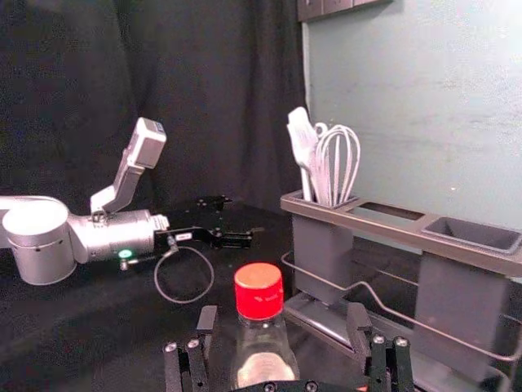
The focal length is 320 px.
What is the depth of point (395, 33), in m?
0.762
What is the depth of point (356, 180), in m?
0.941
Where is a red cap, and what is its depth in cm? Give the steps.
Location: (258, 281)
Edges: (256, 262), (261, 319)
Size in the image = √((261 − 256)² + (319 − 262)²) = 57 px
Physical size ≈ 3.6 cm
Distance from the camera = focal length × physical size ÷ size in the image = 320 × 3.6 ÷ 57 = 20.2 cm
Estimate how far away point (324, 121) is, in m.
0.967
